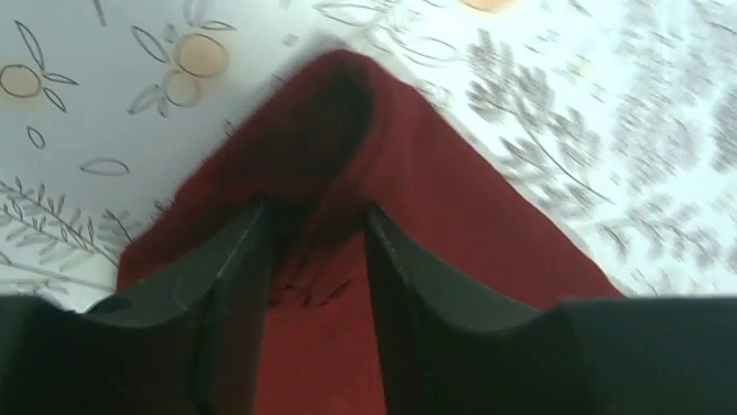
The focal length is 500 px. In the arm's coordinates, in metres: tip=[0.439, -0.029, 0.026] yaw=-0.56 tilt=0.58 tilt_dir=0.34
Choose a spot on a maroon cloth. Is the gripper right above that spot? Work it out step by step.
Maroon cloth: pixel (347, 137)
Where the gripper would land: (313, 213)
Gap right in the image ≈ 0.011 m
Gap up in the image ≈ 0.021 m
Image right, in the arm's axes = (cos(yaw), sin(yaw)) = (cos(-0.56), sin(-0.56)) = (0.847, -0.531)
Image up, in the arm's axes = (-sin(yaw), cos(yaw)) = (0.531, 0.847)
Move = gap right * image right + gap up * image up = 0.011 * (0.847, -0.531) + 0.021 * (0.531, 0.847) = (0.020, 0.012) m
Goal = tip + move = (0.439, -0.029) + (0.020, 0.012) = (0.459, -0.017) m
Distance to move = sqrt(0.020^2 + 0.012^2) = 0.023 m
Lined up (within 0.02 m)? 0.023 >= 0.02, so no
